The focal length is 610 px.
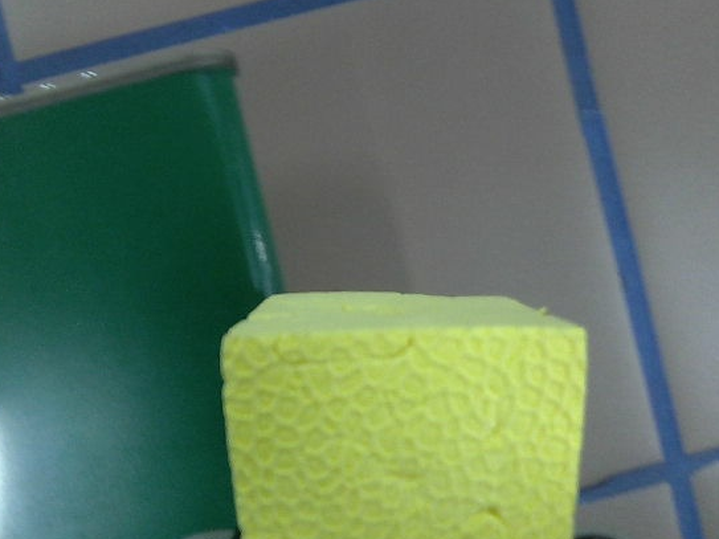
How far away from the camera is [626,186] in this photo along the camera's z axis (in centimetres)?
26.8

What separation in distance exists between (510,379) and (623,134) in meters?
0.20

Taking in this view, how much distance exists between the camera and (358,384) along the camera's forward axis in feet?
0.34

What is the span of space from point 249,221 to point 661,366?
194 millimetres

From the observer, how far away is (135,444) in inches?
7.92

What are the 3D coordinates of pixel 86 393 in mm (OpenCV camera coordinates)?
(-90, 41, 200)

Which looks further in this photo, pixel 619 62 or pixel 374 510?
pixel 619 62

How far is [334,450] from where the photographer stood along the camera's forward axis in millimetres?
106

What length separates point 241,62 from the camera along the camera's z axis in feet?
0.85

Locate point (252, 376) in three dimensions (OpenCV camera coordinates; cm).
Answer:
(-1.8, 1.8, 10.4)

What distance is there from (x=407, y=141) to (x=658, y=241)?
0.390 ft

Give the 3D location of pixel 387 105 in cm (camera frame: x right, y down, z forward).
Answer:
(1.2, -7.0, 26.2)

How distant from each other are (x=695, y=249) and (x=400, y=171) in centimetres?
13.4

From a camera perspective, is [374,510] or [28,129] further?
[28,129]

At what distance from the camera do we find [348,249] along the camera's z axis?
26.5 cm

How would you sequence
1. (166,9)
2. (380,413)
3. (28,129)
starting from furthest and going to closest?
1. (166,9)
2. (28,129)
3. (380,413)

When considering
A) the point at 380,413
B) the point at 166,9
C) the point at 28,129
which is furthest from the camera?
the point at 166,9

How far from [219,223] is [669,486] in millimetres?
230

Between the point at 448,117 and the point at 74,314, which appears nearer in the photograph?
the point at 74,314

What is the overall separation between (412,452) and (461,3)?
21.5cm

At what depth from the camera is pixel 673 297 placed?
0.27 meters

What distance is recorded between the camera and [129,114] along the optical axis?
19.4cm

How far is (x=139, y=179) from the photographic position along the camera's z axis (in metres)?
0.20
